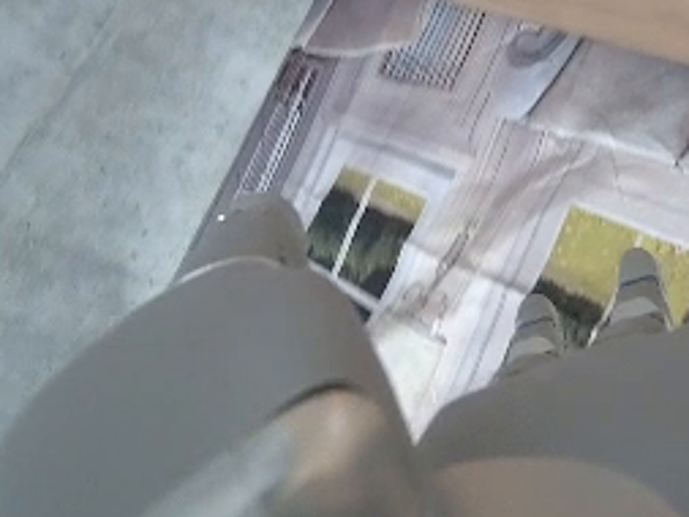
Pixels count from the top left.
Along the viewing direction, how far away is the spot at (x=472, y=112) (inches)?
Approximately 26.8 in

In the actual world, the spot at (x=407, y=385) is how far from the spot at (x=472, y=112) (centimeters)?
Approximately 28.7 cm

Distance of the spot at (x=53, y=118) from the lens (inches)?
Approximately 36.3 in

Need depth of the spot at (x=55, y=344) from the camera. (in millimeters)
Approximately 1050 mm

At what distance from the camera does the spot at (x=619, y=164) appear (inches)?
Approximately 20.4 in

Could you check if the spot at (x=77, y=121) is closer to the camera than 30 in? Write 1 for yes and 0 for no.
0

